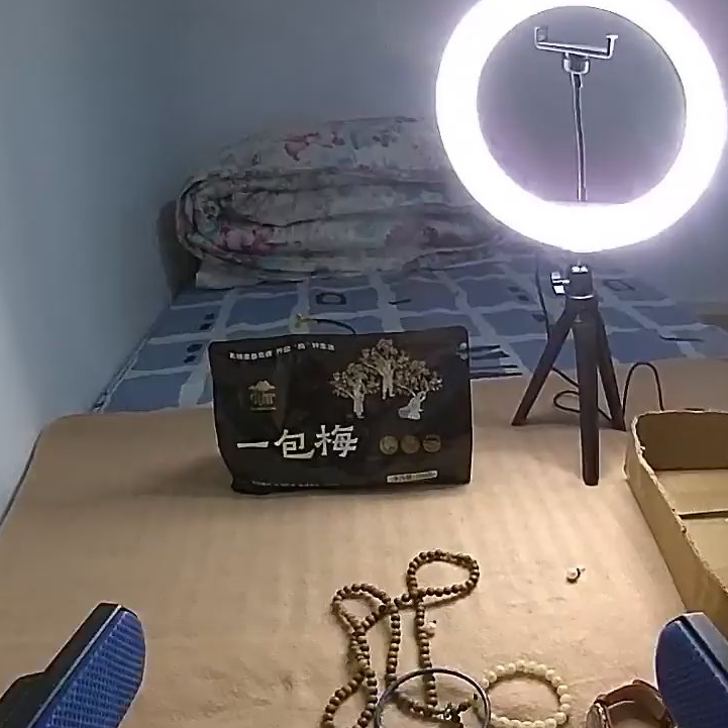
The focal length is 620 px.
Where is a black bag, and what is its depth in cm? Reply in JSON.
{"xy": [321, 408], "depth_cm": 56.1}
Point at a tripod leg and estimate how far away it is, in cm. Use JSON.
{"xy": [562, 326], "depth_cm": 59.2}
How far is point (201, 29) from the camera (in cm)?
135.4
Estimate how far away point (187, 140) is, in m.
1.41
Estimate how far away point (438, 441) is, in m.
0.56
